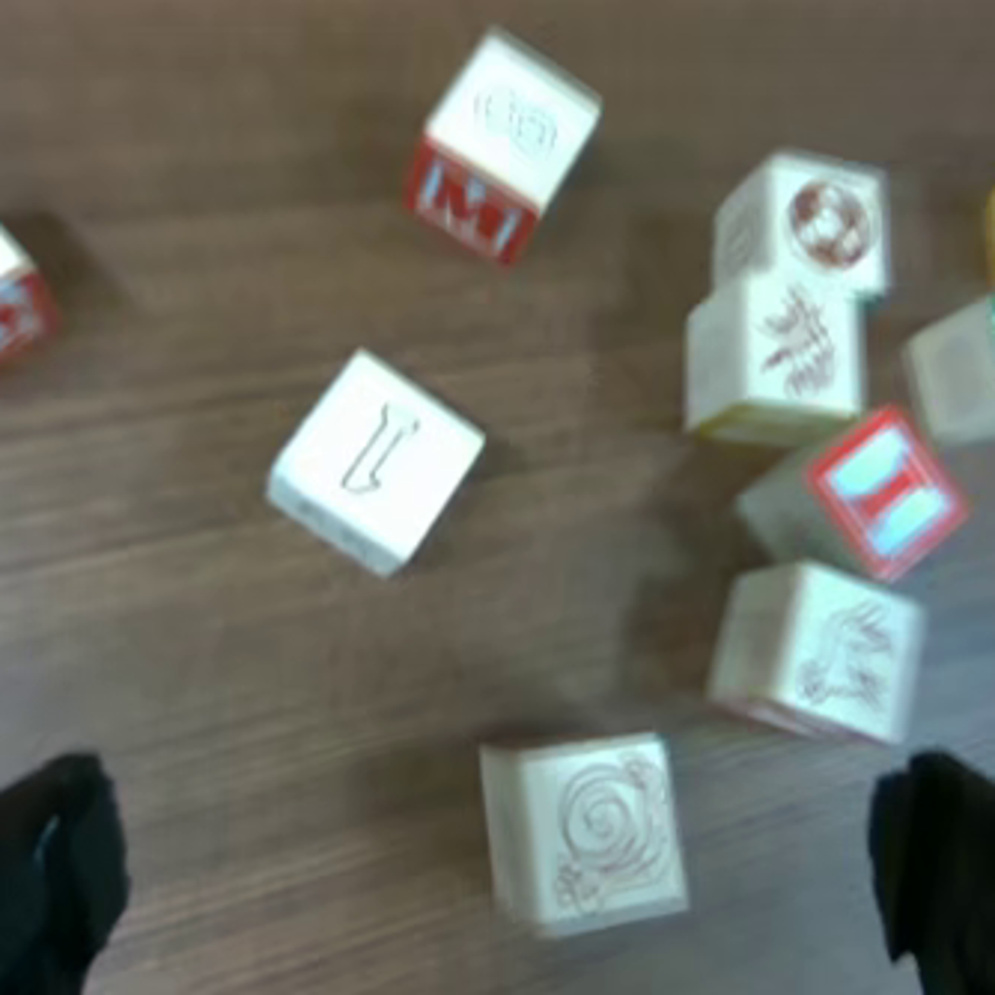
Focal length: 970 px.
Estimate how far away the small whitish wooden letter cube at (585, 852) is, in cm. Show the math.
Physical span ≈ 3.3 cm
Edges: (572, 744), (595, 927)
Span in pixels = √((595 - 572)² + (927 - 744)²) = 184 px
Depth = focal length × physical span / span in pixels = 970 × 3.3 / 184 = 17.4 cm
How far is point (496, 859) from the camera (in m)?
0.20
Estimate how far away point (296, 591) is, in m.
0.21
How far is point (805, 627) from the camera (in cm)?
20.3
